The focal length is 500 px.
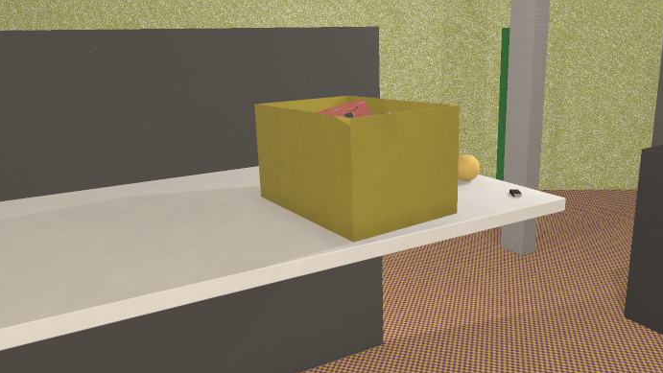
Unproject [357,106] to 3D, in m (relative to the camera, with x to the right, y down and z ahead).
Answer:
(0.059, -0.181, 1.142)

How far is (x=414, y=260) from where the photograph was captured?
2.740 metres

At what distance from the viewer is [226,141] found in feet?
4.987

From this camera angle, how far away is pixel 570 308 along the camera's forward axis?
86.07 inches

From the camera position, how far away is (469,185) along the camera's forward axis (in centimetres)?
123.4

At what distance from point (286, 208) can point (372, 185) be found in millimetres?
273

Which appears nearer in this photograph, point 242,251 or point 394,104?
point 242,251

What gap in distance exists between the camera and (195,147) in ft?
4.858

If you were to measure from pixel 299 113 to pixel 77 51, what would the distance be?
0.698 metres

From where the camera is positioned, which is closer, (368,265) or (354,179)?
(354,179)

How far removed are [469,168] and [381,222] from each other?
415 millimetres

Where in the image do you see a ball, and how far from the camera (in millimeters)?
[467,168], 1238 millimeters

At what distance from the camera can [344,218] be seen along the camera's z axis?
90.7 centimetres

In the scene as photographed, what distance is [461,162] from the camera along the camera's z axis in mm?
1245

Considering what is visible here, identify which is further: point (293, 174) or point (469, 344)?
point (469, 344)

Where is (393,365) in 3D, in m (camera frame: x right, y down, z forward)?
(0.226, 0.647, 1.842)

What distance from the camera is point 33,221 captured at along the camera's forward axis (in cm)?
108.8

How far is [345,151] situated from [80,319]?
47.2 centimetres
